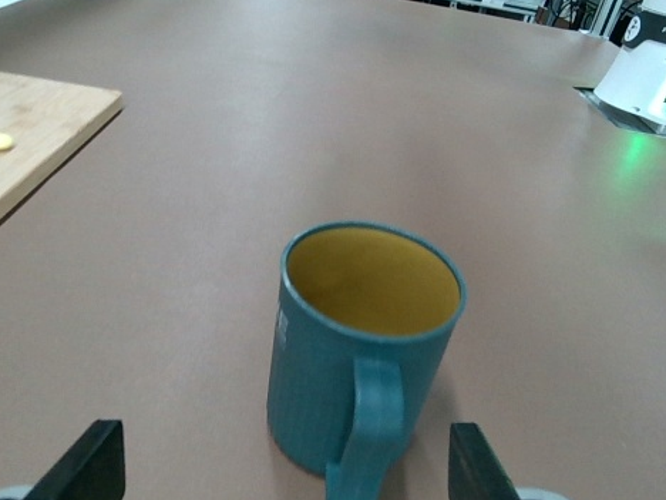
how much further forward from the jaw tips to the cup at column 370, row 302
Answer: about 120 mm
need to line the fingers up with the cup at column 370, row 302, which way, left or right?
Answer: right
